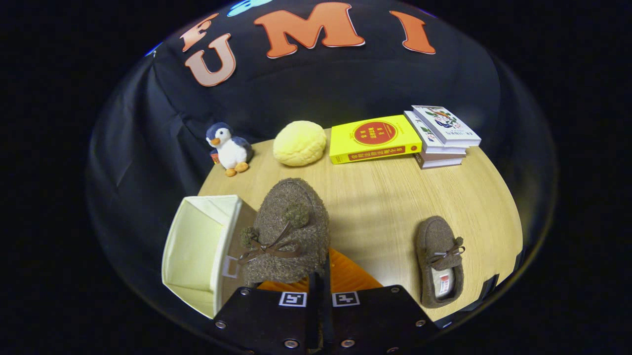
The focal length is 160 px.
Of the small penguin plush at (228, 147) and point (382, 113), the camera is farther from point (382, 113).
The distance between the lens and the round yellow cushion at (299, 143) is 17.2 inches.
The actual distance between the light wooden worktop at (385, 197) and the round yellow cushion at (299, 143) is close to 11.0 inches.
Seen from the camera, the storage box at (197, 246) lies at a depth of 11.1 inches.
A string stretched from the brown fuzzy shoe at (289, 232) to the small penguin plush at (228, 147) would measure 21.0 inches.
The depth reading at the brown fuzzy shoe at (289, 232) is 4.6 inches.
